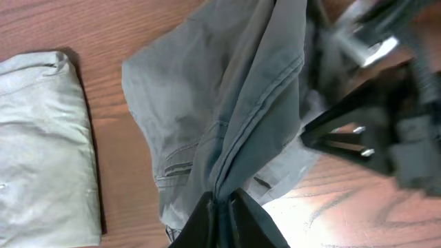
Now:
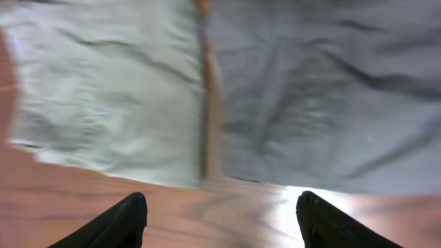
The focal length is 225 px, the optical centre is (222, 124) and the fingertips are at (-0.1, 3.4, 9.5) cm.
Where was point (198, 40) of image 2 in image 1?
[84, 110]
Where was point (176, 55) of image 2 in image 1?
[63, 125]
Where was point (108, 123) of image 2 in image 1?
[5, 197]
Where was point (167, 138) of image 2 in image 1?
[60, 199]
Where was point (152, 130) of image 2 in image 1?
[47, 194]
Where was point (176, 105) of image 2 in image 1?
[67, 166]
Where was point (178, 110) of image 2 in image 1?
[69, 171]
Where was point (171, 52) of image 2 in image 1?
[60, 122]
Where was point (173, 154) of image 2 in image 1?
[68, 213]
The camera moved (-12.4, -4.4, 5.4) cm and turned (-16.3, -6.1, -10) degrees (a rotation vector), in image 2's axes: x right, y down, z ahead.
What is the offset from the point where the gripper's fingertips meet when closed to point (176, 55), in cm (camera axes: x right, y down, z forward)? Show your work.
In image 1: (63, 125)
Lens distortion: small
With the camera's turn undone = (63, 125) rotated by (16.3, 6.1, 10) degrees = (97, 36)
Parallax in x = 97 - 176 = -79 px
Pixels from centre = 97 - 222 = -125 px
Depth = (focal length * move right - pixels from centre * move ahead) / parallax = (225 * (-12.4) - (-125) * 5.4) / (-79) = (-2790 - (-675)) / (-79) = -2115 / (-79) = 26.8 cm
Right of the camera = (x - centre x) * depth / focal length = (176 - 222) * 26.8 / 225 = -5.5 cm
Down from the camera = (y - centre y) * depth / focal length = (55 - 124) * 26.8 / 225 = -8.2 cm
From the fingertips = (right, down, depth) - fingertips = (-5.5, -8.2, 26.8) - (-0.1, 3.4, 9.5) = (-5.4, -11.6, 17.3) cm
Between the fingers? no
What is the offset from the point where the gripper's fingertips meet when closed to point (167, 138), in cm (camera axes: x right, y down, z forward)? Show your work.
In image 1: (60, 199)
Lens distortion: small
With the camera's turn undone = (60, 199) rotated by (16.3, 6.1, 10) degrees = (94, 106)
Parallax in x = 94 - 167 = -73 px
Pixels from centre = 94 - 222 = -128 px
Depth = (focal length * move right - pixels from centre * move ahead) / parallax = (225 * (-12.4) - (-128) * 5.4) / (-73) = (-2790 - (-691.2)) / (-73) = -2098.8 / (-73) = 28.8 cm
Right of the camera = (x - centre x) * depth / focal length = (167 - 222) * 28.8 / 225 = -7.0 cm
Down from the camera = (y - centre y) * depth / focal length = (138 - 124) * 28.8 / 225 = 1.8 cm
From the fingertips = (right, down, depth) - fingertips = (-7.0, 1.8, 28.8) - (-0.1, 3.4, 9.5) = (-6.9, -1.6, 19.3) cm
Between the fingers? no
